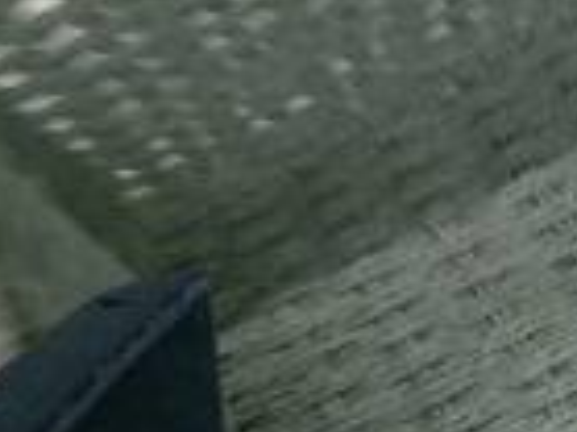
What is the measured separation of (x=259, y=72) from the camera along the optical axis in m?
0.232

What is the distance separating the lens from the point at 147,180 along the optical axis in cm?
25.1

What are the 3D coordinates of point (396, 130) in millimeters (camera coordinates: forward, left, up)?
(270, -32, 25)

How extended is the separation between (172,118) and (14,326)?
9.3cm

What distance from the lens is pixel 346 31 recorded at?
0.231 m

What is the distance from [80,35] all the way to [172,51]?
0.021 meters

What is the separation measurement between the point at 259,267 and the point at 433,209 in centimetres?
5.2

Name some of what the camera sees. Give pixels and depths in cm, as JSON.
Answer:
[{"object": "basket", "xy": [330, 10], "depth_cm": 22.1}]

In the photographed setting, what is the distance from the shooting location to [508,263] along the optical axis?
24.9 centimetres

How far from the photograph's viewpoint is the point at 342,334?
0.831 ft

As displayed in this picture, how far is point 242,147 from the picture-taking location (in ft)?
0.844

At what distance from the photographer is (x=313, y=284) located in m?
0.259

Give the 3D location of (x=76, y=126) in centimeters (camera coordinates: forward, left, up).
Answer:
(22.1, 4.4, 1.9)

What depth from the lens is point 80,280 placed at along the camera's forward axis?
191mm

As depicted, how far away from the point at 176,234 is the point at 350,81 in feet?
0.220
